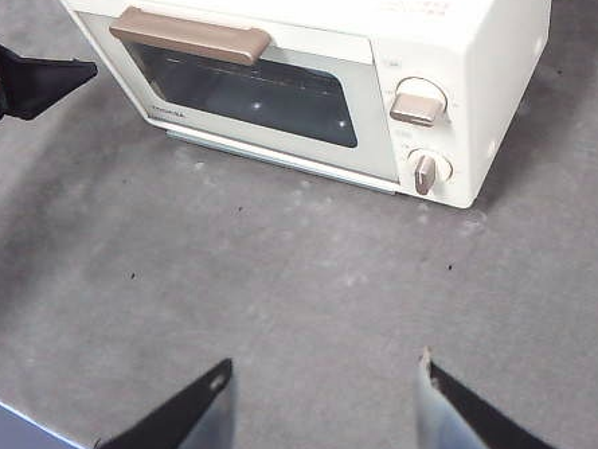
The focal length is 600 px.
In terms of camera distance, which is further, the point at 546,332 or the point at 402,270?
the point at 402,270

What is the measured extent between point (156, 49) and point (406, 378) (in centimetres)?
35.4

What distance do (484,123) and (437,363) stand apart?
7.46 inches

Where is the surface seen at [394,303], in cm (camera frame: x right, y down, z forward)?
(8.1, 6.7, 50.7)

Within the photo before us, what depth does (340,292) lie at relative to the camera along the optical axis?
52.7cm

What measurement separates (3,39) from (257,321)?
60.9 centimetres

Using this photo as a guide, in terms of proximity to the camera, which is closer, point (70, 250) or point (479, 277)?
point (479, 277)

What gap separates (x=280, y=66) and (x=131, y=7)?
0.13m

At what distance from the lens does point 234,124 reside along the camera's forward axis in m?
0.59

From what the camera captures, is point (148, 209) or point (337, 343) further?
point (148, 209)

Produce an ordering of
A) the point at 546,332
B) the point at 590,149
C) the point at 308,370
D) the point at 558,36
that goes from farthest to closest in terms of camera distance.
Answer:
the point at 558,36
the point at 590,149
the point at 308,370
the point at 546,332

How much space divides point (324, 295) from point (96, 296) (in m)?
0.23

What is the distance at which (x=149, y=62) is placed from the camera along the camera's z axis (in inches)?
22.62

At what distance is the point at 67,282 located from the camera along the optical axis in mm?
609

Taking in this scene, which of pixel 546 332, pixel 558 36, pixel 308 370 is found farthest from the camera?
pixel 558 36

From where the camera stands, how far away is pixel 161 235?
0.61m

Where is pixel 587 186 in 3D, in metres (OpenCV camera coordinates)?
(0.251, -0.033, 0.521)

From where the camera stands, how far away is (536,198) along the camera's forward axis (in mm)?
527

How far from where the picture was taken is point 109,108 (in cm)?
73.8

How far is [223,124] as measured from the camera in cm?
59.6

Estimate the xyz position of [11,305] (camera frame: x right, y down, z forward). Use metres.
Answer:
(-0.283, 0.081, 0.612)

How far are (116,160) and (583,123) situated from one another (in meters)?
0.48

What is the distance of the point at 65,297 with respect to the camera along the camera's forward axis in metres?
0.60
